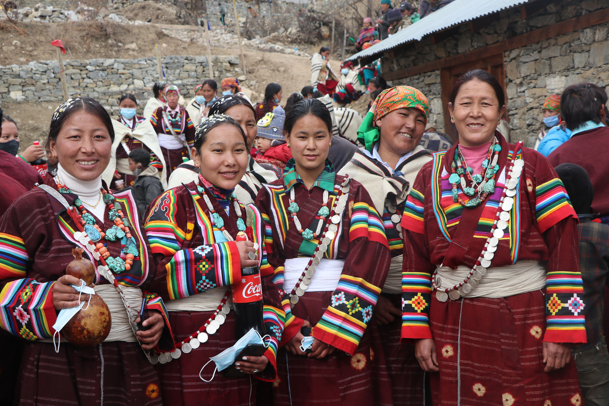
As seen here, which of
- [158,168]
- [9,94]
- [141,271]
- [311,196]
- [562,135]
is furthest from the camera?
[9,94]

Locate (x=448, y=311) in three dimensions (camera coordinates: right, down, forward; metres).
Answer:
(0.72, 0.55, 2.37)

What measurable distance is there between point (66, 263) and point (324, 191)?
1.33 meters

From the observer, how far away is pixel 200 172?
2.52m

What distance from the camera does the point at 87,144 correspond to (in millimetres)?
2062

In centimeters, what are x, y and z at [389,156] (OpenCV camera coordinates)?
(56, -31, 311)

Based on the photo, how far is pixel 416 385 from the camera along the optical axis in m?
2.72

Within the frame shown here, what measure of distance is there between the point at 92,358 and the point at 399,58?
10109 mm

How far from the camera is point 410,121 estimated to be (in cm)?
301

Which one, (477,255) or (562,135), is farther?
(562,135)

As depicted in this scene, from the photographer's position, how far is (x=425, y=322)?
2.44m

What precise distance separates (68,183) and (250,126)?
1.48 metres

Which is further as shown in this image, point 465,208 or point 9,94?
point 9,94

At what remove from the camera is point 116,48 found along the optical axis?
21.4m

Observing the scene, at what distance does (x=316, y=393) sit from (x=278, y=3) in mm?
31259

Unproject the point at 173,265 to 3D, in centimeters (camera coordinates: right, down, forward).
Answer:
(-60, 29, 213)

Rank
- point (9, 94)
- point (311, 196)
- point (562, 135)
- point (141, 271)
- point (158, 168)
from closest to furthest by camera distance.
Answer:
point (141, 271), point (311, 196), point (562, 135), point (158, 168), point (9, 94)

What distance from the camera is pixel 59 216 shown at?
1985 millimetres

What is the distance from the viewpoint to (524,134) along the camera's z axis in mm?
8060

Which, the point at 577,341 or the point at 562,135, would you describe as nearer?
the point at 577,341

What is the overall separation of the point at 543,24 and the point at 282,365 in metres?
6.86

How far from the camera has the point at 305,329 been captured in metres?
2.41

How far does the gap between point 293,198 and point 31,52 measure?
21685 millimetres
